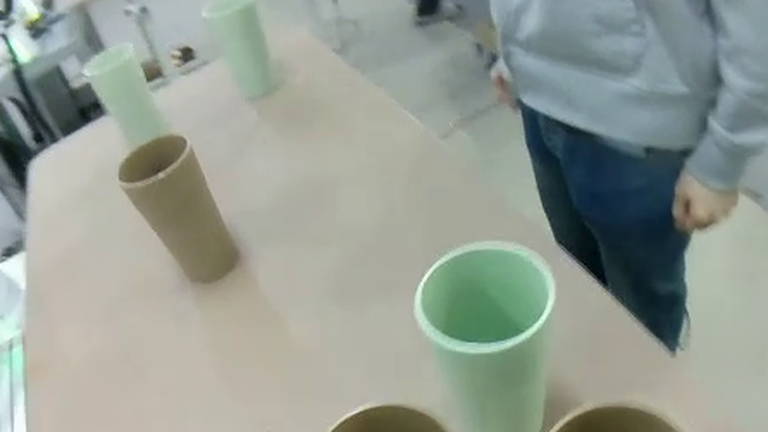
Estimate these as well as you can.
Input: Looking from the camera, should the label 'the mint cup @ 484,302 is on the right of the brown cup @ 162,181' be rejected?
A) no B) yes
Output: A
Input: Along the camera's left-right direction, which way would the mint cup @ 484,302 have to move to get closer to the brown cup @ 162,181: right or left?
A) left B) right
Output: A
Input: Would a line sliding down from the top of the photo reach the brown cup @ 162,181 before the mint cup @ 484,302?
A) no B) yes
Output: B
